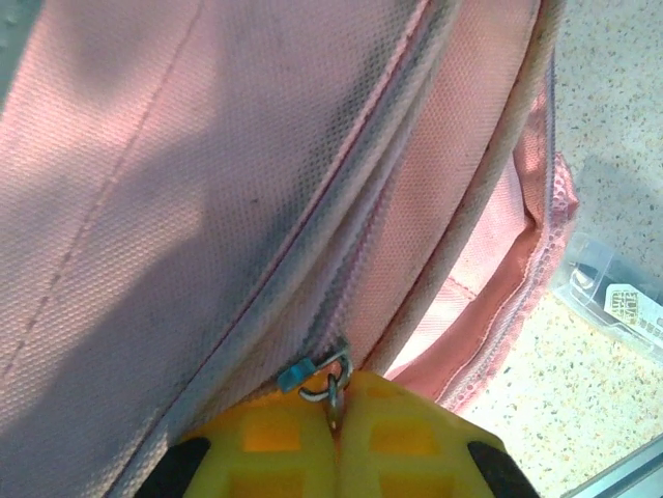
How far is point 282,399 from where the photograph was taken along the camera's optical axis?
75 millimetres

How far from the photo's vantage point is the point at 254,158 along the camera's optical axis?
0.068m

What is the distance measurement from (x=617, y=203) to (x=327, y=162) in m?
0.266

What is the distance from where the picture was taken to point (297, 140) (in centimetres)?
6.8

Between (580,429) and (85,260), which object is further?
(580,429)

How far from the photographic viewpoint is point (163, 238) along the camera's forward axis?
6.9 cm

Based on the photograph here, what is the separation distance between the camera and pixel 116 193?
6.9 centimetres

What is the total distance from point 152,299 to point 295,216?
0.028 meters

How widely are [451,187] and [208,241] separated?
0.049m

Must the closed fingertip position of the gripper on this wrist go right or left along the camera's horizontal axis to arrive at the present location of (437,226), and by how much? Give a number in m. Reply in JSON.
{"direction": "right", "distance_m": 0.021}

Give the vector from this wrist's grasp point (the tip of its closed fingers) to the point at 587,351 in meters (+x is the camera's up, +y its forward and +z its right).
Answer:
(-0.032, 0.164, 0.164)

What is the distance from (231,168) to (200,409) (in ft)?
0.130

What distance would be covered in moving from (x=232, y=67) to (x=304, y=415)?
6.1 centimetres

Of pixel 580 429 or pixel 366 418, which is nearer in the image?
pixel 366 418

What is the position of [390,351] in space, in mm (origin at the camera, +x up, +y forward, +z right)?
(-21, 84, 12)

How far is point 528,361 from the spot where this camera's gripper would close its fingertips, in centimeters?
19.7

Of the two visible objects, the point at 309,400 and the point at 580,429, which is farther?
the point at 580,429

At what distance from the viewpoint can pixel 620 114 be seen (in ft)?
0.835

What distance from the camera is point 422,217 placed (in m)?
0.081

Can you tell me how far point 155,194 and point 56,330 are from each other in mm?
29

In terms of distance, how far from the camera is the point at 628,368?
266 mm

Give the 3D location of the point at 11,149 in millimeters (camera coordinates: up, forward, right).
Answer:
(17, 70, -56)

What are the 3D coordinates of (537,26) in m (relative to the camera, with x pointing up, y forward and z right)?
(0.046, 0.083, 0.043)

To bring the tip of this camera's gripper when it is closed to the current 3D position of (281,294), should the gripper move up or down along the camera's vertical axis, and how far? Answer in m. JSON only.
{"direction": "up", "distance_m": 0.027}

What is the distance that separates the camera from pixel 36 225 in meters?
0.068
